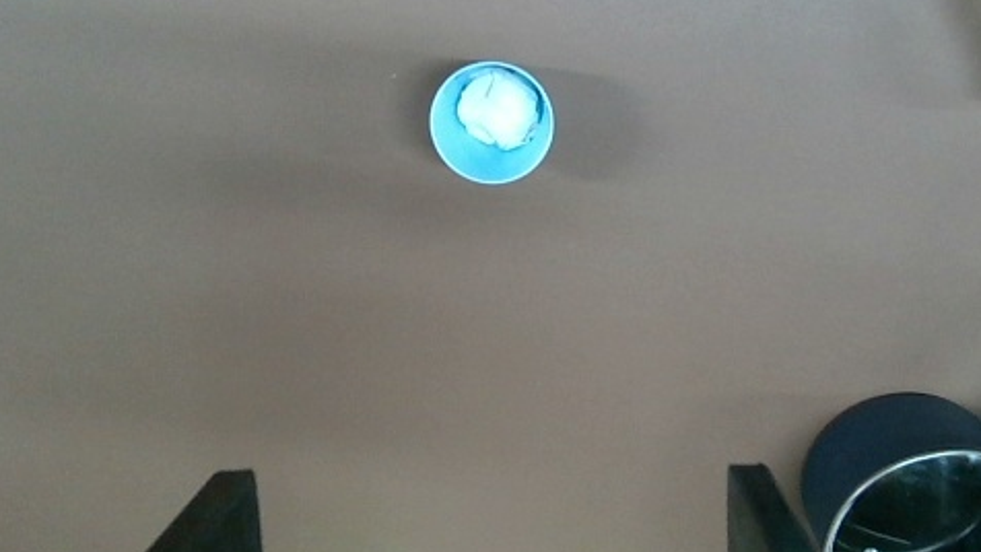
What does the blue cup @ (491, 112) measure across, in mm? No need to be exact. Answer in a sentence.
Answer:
The blue cup @ (491, 112) has a width of 81 mm.
